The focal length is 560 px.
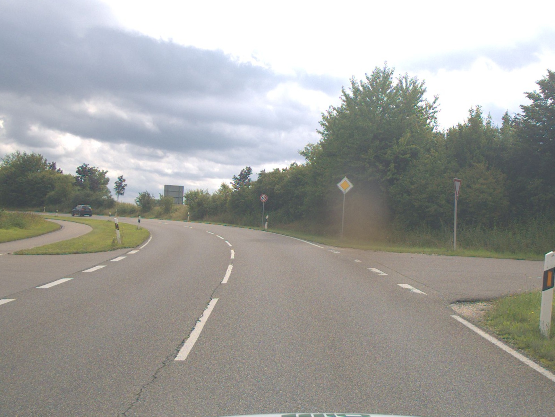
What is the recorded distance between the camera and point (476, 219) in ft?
87.5

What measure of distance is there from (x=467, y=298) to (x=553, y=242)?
15818mm

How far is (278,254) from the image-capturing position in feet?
62.1

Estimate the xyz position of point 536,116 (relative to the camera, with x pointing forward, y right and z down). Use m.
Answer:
(26.79, 12.60, -4.27)

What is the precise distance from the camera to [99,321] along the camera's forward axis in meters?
7.72

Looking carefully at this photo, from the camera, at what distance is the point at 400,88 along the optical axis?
3152 cm

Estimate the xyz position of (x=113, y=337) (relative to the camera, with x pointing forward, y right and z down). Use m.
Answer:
(6.70, -1.93, 1.46)

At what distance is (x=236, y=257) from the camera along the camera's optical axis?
17809mm

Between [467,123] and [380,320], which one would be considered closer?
[380,320]

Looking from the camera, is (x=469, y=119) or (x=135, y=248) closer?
(x=135, y=248)

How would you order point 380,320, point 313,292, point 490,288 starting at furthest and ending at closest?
point 490,288 > point 313,292 > point 380,320

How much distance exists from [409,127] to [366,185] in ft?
16.2

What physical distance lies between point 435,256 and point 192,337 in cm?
1298

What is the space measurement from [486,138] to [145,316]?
982 inches

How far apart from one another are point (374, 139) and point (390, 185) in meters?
4.63

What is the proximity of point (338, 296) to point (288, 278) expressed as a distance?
9.02 ft

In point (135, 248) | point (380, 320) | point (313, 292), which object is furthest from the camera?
point (135, 248)

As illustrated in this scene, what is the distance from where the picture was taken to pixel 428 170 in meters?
29.6

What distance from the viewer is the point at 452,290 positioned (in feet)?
35.0

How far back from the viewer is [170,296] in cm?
984

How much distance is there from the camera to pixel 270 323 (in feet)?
24.7

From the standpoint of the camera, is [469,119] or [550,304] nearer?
[550,304]

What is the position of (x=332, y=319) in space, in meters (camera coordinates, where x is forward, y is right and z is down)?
(7.70, 0.76, 1.46)
